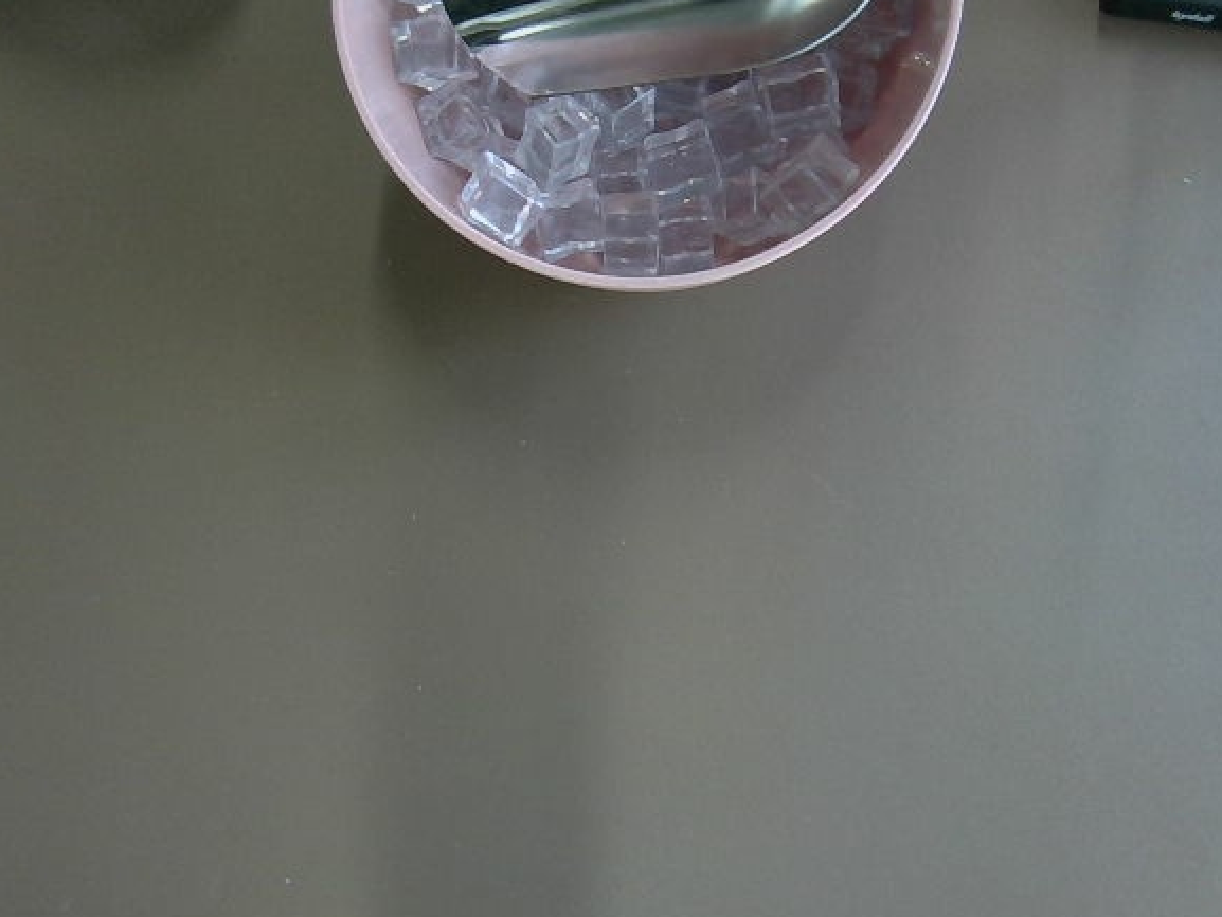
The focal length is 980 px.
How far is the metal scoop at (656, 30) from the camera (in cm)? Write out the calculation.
Physical span ≈ 12.3 cm
Edge pixels: (458, 30), (837, 30)
Apparent span = 837 - 458 = 379 px
Distance from the camera = focal length · physical span / apparent span = 980 · 12.3 / 379 = 31.8 cm
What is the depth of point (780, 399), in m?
0.391
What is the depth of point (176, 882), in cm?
39.6
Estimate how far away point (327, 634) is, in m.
0.397
